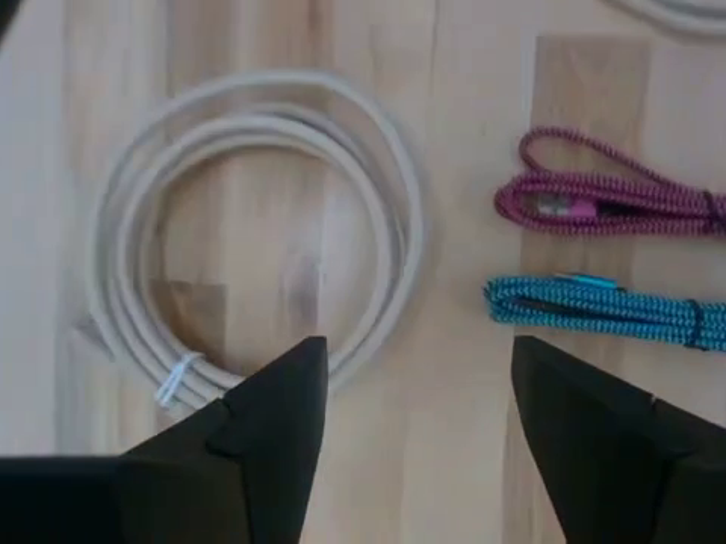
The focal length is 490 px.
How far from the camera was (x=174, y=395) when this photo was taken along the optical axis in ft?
0.70

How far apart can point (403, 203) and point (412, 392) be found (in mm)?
84

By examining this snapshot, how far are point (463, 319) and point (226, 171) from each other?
12.6 cm

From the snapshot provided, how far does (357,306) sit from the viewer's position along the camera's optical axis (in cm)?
21.9

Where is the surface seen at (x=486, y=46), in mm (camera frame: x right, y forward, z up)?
(52, 205, 95)

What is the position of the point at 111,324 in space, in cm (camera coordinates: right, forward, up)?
(-11.2, 22.0, -2.3)

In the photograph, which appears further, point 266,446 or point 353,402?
point 353,402

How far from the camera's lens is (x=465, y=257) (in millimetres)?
211

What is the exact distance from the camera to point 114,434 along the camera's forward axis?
241 millimetres

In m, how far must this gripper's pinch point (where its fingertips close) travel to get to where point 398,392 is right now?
0.11

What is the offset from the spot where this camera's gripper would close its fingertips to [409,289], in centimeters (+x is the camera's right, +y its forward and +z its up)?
(0.7, 10.6, 1.3)

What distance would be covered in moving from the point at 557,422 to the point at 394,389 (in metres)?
0.14

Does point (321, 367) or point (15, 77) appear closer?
point (321, 367)

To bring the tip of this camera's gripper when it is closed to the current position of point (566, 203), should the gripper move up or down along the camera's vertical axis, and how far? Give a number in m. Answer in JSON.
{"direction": "up", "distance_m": 0.048}

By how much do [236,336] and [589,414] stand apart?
18.1 centimetres

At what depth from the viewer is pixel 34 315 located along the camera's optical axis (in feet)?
0.80

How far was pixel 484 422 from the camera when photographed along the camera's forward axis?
213mm

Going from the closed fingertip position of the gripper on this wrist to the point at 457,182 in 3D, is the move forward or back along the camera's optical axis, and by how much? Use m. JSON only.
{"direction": "forward", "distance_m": 0.101}

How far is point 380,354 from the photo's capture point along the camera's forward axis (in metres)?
0.22

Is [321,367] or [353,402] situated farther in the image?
[353,402]

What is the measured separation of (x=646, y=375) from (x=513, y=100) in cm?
12.9

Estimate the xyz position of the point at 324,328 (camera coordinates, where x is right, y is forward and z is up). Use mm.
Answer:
(-17, 222, -26)

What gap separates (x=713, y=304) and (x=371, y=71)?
171 millimetres

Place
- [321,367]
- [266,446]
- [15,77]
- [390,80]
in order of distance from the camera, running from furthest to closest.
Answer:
[15,77] > [390,80] > [321,367] > [266,446]

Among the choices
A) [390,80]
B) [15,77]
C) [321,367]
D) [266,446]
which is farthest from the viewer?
[15,77]

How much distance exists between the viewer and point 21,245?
243 mm

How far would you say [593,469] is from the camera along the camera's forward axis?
7.3 cm
